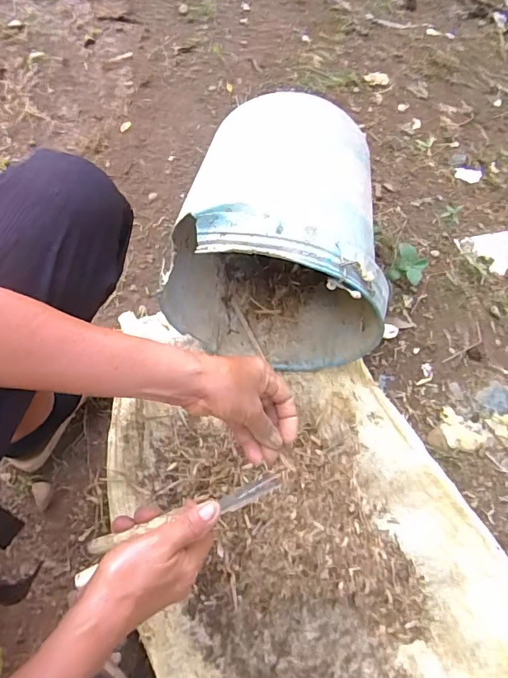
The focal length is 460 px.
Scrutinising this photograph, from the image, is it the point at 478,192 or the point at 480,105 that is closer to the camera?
the point at 478,192

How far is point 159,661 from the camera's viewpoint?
571 millimetres

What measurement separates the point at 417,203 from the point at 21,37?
3.228ft

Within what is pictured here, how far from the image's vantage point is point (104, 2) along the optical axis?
1.062 m

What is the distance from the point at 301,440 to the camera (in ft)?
2.349

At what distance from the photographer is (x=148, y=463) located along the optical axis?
0.677m

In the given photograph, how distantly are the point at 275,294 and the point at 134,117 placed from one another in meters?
0.506

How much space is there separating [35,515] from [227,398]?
1.435ft

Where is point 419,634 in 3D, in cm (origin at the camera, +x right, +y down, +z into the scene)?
(20.3, 36.4, 63.7)

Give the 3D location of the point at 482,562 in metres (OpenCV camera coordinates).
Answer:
(0.282, 0.273, 0.633)

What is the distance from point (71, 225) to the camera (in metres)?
0.344

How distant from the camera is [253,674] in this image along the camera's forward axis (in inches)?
24.13

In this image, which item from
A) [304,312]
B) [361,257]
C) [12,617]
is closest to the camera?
[361,257]

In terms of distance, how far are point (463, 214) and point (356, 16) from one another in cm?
62.5

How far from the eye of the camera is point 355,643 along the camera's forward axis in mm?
633

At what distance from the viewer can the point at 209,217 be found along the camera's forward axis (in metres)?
0.531

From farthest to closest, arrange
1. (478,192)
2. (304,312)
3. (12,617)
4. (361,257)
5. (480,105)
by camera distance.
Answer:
1. (480,105)
2. (478,192)
3. (304,312)
4. (12,617)
5. (361,257)

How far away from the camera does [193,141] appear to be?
0.927 meters

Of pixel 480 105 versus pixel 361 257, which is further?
pixel 480 105

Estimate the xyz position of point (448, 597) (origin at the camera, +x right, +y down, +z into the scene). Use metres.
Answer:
(0.242, 0.321, 0.643)

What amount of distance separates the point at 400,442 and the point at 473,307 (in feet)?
0.967

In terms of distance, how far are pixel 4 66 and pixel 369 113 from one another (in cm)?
82.5

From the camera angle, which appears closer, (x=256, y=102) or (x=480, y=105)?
(x=256, y=102)
